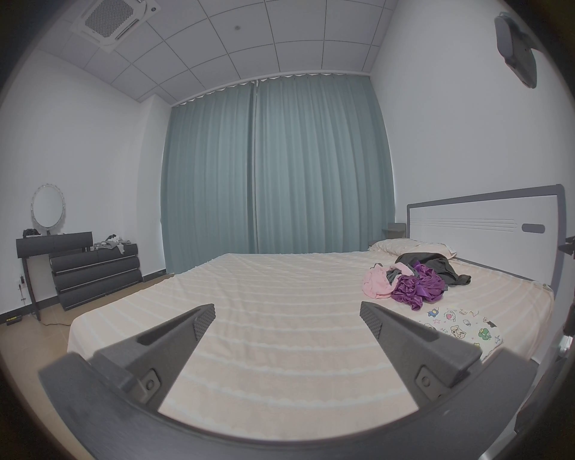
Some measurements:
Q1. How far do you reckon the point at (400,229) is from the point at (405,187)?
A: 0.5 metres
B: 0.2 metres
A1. A: 0.5 metres

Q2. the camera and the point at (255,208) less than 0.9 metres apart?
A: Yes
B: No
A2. B: No

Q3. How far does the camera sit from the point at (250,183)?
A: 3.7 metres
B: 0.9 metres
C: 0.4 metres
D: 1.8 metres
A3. D: 1.8 metres

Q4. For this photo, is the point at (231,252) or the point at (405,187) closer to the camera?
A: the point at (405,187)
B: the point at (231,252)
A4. A: the point at (405,187)

